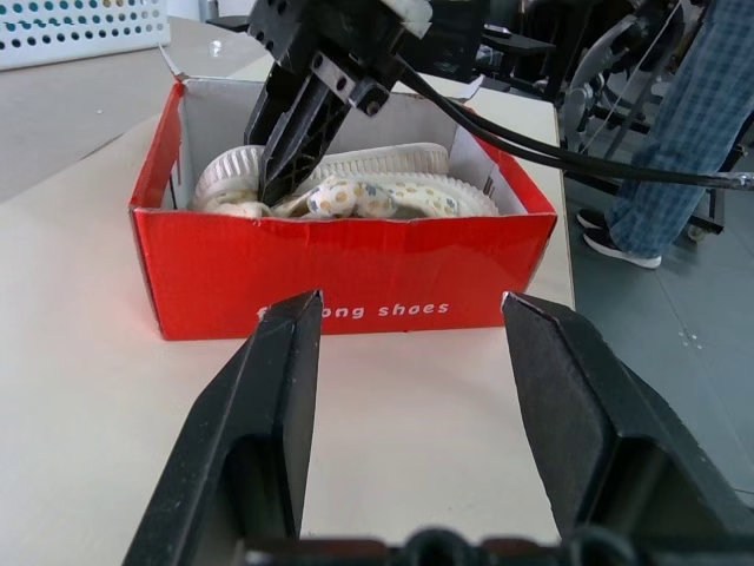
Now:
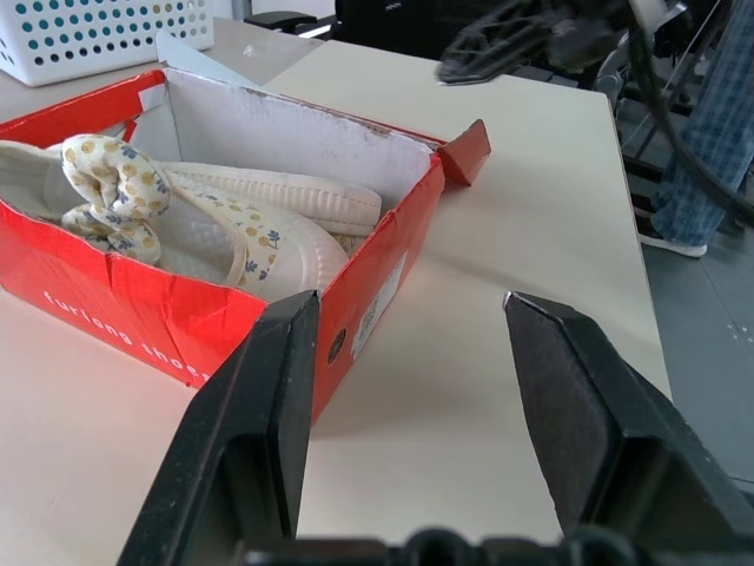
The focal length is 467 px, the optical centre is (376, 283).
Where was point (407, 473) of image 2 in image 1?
[318, 450]
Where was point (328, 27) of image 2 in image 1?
hidden
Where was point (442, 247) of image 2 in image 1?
hidden
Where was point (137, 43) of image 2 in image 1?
[89, 35]
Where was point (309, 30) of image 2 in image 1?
hidden
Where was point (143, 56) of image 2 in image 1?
[95, 49]
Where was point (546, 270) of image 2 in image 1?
hidden
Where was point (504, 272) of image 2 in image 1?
hidden
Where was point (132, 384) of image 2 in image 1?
[48, 364]
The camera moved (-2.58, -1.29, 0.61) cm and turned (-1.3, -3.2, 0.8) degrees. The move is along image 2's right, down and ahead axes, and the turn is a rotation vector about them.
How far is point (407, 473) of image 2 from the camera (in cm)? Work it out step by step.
In image 1: (318, 450)
Lens distortion: small
Without the rotation = (318, 450) rotated by (1.3, 3.2, -0.8) degrees = (347, 438)
Shift in x = 347 − 407 = -60 px
Pixels from centre = 347 − 376 = -29 px
Depth = (focal length × move right − pixels from centre × move ahead) / shift = (467 × (-2.58) − (-29) × 0.61) / (-60) = (-1204.86 − (-17.69)) / (-60) = -1187.17 / (-60) = 19.8 cm
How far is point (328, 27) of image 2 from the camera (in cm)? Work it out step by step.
In image 1: hidden, so can't triangulate
Depth by eye ≈ 81.5 cm
